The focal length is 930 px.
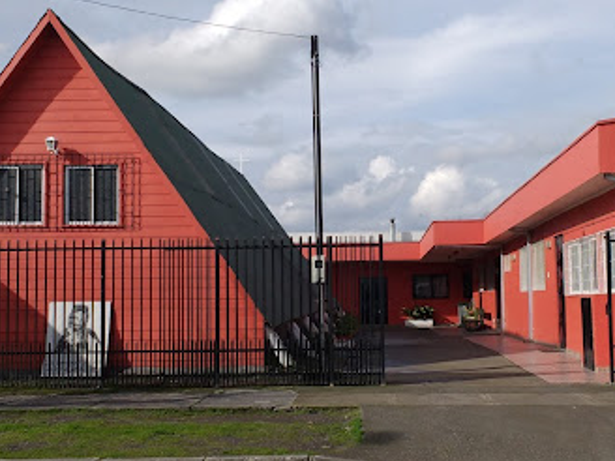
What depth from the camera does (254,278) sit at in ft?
59.7

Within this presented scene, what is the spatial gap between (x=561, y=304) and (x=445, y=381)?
7261 mm

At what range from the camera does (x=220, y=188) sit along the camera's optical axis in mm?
24051

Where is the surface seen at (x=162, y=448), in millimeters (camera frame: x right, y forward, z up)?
(-1557, 9988, -2348)

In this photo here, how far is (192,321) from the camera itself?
666 inches

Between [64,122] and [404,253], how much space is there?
22.7m

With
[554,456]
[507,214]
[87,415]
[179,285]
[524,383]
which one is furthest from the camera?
[507,214]

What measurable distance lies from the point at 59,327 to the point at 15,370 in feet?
3.46

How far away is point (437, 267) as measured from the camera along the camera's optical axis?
4260 cm

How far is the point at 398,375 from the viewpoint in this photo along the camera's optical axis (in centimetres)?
1621

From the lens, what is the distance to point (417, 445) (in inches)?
403

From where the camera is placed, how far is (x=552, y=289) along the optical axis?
22.5 meters

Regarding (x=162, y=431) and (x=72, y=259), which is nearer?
(x=162, y=431)

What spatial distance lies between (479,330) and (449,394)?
66.3 ft

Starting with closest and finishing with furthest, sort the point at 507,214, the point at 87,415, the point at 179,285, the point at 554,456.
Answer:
the point at 554,456, the point at 87,415, the point at 179,285, the point at 507,214

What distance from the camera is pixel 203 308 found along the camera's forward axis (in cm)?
1706

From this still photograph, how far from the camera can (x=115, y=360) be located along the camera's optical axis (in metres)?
16.8

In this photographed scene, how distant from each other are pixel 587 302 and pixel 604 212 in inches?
66.7

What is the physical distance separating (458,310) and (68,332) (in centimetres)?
2453

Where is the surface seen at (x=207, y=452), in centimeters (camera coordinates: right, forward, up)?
(-106, 986, -236)

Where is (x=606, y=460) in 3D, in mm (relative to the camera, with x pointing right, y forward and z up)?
(3154, 9663, -2423)

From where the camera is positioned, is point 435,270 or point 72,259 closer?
point 72,259
